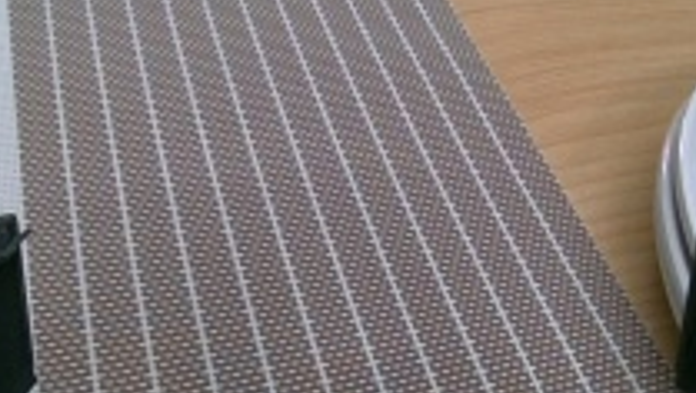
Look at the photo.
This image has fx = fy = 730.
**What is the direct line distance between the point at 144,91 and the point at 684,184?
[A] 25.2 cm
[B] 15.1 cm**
[B] 15.1 cm

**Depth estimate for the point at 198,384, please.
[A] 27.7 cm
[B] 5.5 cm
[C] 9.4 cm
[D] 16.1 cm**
[D] 16.1 cm

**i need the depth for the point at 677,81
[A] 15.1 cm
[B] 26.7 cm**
[B] 26.7 cm

